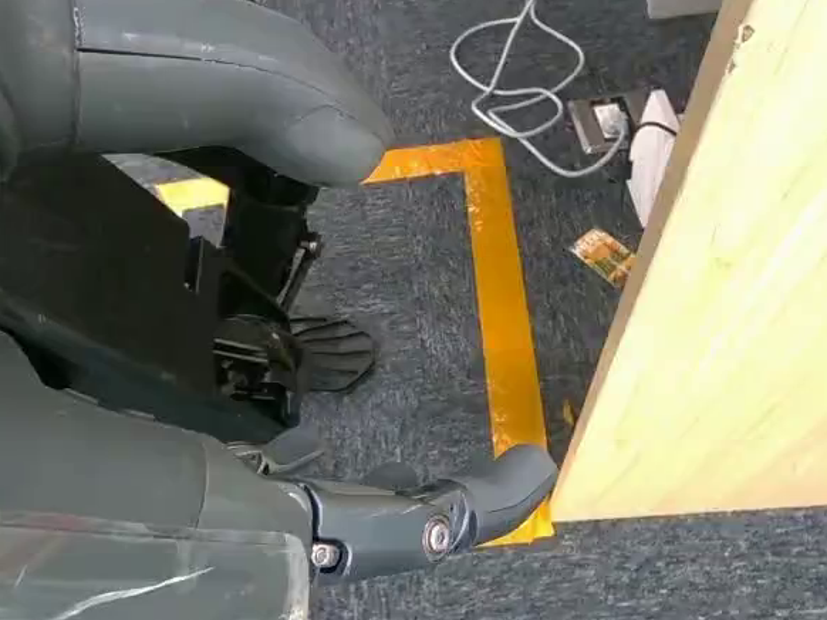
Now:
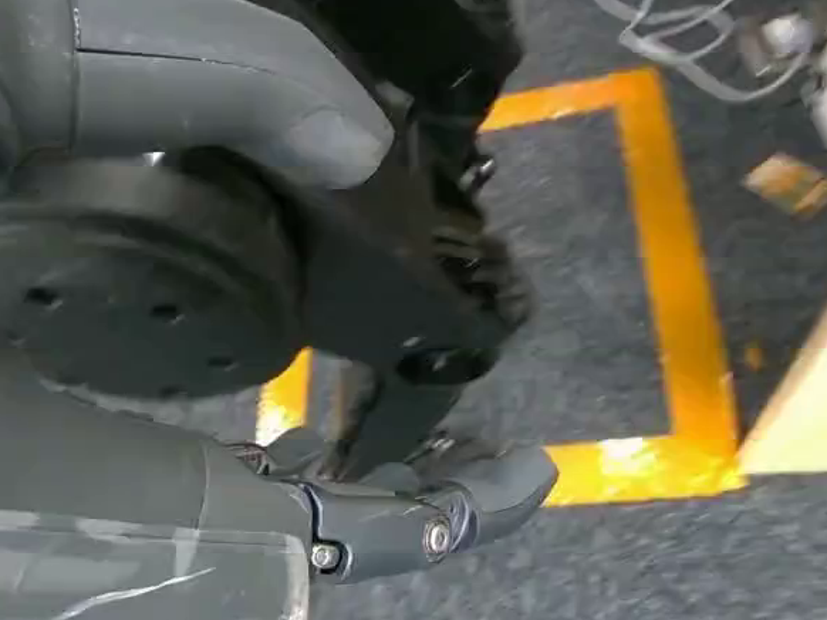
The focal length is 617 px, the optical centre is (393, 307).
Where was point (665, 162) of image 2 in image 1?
[503, 229]
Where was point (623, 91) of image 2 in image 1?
[471, 158]
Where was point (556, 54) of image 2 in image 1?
[414, 116]
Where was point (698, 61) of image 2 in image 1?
[533, 139]
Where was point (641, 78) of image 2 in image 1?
[488, 147]
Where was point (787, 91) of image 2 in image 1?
[608, 172]
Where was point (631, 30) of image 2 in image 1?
[481, 101]
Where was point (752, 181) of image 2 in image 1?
[574, 251]
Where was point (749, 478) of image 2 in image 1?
[557, 526]
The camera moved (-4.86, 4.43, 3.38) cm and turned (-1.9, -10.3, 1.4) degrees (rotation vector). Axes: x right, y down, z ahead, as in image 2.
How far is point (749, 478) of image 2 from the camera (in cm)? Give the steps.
Match in image 1: (557, 526)
Lens distortion: small
Corrected for the turn = (557, 526) rotated by (1.9, 10.3, -1.4) degrees = (686, 512)
Shift in x = 686 - 749 = -63 px
Pixels from centre = 686 - 393 = 293 px
Depth = (focal length × move right - pixels from centre × move ahead) / shift = (617 × (-4.86) - 293 × 3.38) / (-63) = (-2998.62 - 990.34) / (-63) = -3988.96 / (-63) = 63.3 cm
